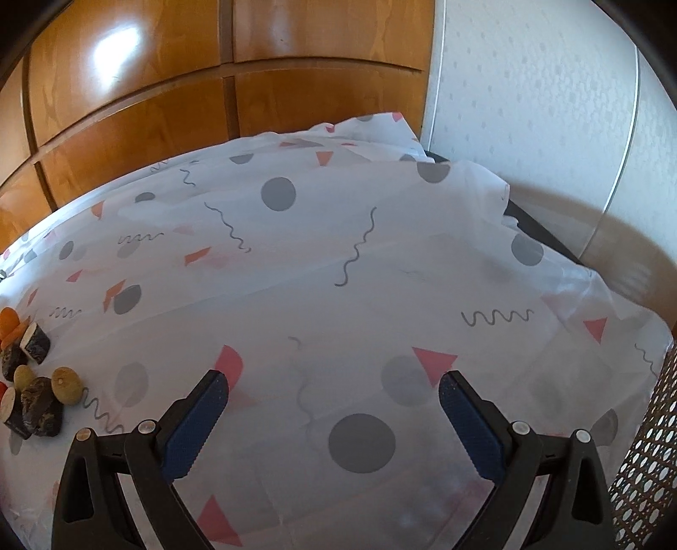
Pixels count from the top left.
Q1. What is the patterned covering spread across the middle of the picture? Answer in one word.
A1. Tablecloth

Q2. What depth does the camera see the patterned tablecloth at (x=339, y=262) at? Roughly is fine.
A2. I'd say 19 centimetres.

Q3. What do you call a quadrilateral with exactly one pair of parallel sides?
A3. A trapezoid (or trapezium)

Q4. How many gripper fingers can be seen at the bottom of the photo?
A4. There are two gripper fingers.

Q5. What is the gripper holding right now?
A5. Nothing

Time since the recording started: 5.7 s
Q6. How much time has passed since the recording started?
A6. 5.7 seconds have passed since the recording started.

